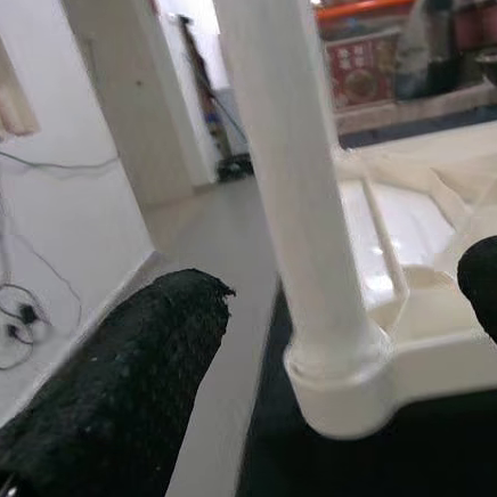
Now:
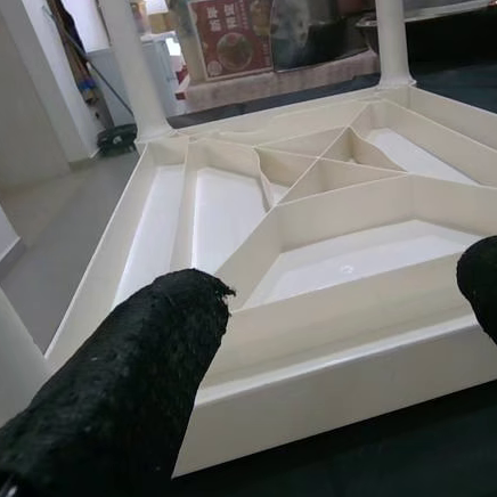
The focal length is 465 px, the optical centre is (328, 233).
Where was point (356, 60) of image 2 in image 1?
[471, 92]
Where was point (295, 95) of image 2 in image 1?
[423, 122]
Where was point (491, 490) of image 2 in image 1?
out of view
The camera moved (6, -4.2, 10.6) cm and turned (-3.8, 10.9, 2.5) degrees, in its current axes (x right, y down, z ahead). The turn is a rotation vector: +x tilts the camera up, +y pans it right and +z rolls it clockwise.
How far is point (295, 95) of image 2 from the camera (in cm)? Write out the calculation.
In image 1: (423, 122)
Lens distortion: small
With the camera's turn undone = (423, 122) rotated by (3.8, -10.9, -2.5) degrees = (329, 89)
Disparity in x = 329 − 295 = 34 px
Pixels from centre = 329 − 328 = 1 px
Depth = (focal length × move right − pixels from centre × move ahead) / disparity = (465 × 6 − 1 × 10.6) / 34 = (2790 − 10.6) / 34 = 2779.4 / 34 = 81.7 cm
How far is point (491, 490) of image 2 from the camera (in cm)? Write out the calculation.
In image 1: out of view, so can't triangulate
Depth ≈ 15.0 cm
